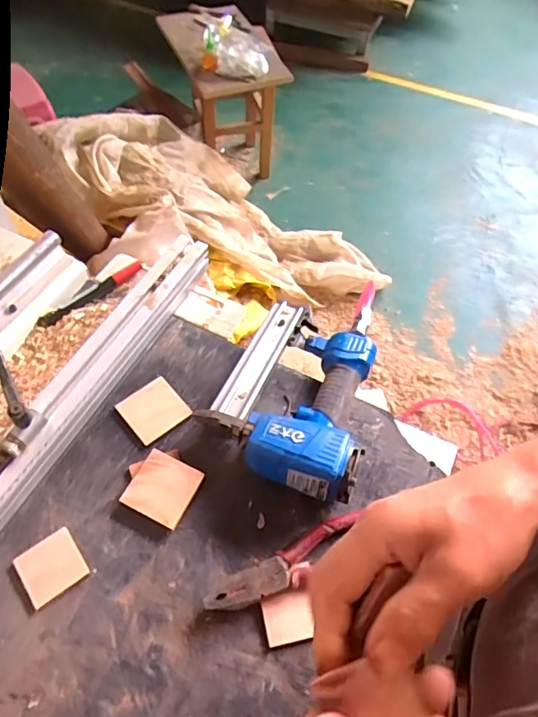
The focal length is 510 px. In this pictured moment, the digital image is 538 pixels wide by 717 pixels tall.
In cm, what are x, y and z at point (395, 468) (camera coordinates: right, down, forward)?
(13.2, 11.4, 53.6)

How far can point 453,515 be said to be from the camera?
266 millimetres

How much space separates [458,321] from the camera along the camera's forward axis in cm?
171.7

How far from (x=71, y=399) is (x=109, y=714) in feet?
0.905

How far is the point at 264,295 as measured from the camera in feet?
5.219

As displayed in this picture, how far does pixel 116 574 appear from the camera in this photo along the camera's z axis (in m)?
0.471

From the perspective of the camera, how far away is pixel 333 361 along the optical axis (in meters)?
0.572

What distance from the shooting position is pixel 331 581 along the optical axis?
0.271 m

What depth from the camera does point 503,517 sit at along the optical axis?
10.32 inches

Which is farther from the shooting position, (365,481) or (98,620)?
(365,481)

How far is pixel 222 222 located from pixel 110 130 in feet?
1.372

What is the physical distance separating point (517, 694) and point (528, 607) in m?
0.045

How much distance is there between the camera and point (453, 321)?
1.714m

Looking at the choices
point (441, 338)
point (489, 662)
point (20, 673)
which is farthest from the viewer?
point (441, 338)

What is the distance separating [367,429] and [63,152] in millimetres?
1248

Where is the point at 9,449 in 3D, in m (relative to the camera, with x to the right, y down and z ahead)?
(-0.238, 0.083, 0.472)

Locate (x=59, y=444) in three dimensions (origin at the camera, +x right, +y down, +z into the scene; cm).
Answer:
(-20.8, 8.5, 51.1)

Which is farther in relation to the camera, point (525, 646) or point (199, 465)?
point (199, 465)

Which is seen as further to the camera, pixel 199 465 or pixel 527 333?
pixel 527 333

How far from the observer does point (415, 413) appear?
4.964ft

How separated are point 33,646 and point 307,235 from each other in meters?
1.508

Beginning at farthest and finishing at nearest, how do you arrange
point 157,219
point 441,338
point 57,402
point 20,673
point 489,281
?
point 489,281 > point 441,338 > point 157,219 > point 57,402 > point 20,673

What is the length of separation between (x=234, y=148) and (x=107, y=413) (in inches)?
73.15
